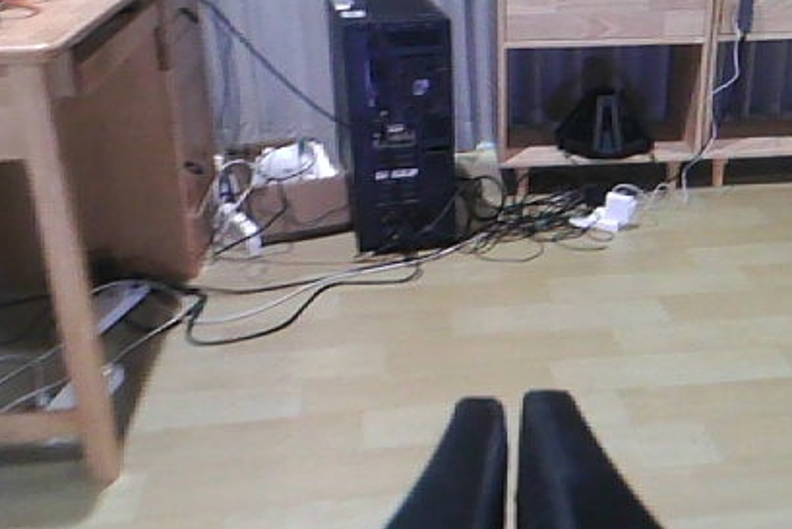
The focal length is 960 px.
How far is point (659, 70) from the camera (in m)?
2.94
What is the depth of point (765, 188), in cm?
279.9
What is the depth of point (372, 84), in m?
2.20
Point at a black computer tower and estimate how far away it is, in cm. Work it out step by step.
Pixel: (390, 37)
Edge pixels: (344, 121), (452, 112)
Apparent size = sqrt((452 - 344)**2 + (121 - 112)**2) = 108 px
Real size ~ 25.3 cm
Distance from the camera = focal length * real size / apparent size = 960 * 25.3 / 108 = 224.9 cm
